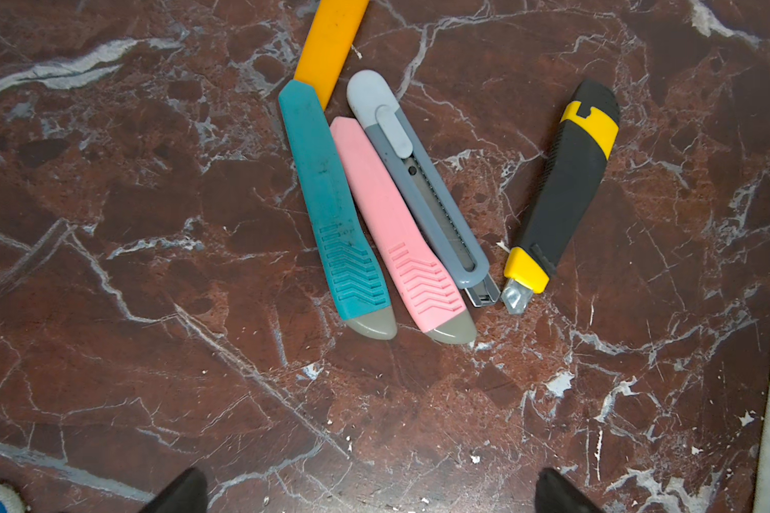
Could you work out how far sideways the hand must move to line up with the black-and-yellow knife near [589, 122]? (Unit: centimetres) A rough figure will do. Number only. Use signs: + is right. 15
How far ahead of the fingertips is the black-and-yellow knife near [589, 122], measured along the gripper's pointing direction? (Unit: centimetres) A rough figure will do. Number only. 19
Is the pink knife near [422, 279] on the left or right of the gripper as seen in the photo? right
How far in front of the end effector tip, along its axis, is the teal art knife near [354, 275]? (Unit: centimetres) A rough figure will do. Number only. 13
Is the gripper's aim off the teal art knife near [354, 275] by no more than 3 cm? yes
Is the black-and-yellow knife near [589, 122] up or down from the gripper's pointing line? up
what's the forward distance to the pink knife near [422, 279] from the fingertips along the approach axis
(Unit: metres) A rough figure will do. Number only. 0.14
